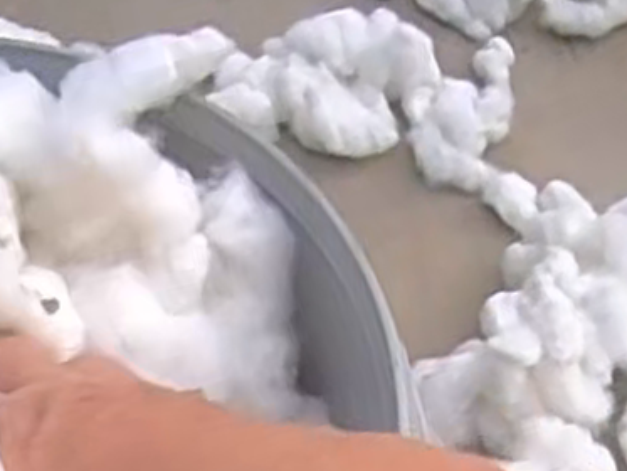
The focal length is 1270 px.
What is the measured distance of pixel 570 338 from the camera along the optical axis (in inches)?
29.64

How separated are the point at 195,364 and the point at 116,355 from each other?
0.076 feet

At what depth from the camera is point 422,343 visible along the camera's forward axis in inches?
34.14

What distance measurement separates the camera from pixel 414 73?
3.209ft

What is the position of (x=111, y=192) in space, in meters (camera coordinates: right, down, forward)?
(-0.059, -0.013, 0.368)

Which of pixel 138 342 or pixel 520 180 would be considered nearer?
pixel 138 342

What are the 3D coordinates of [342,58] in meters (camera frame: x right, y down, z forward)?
(0.021, -0.135, 0.970)

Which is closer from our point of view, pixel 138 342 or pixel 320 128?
pixel 138 342

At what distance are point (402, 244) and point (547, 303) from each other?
15.5cm

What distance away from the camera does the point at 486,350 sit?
2.470 feet

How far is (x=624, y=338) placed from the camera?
0.78 meters

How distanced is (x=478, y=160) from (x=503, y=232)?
0.197 feet

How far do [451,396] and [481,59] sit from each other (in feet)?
1.18

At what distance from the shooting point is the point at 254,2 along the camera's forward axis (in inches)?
43.99

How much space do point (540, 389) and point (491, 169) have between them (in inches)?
8.74

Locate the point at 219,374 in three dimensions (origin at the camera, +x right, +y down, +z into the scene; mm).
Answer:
(-28, 40, 370)

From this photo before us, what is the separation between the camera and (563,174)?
36.29 inches

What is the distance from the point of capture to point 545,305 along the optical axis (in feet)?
2.56

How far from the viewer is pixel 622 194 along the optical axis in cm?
91.5

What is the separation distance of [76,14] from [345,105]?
0.960 feet
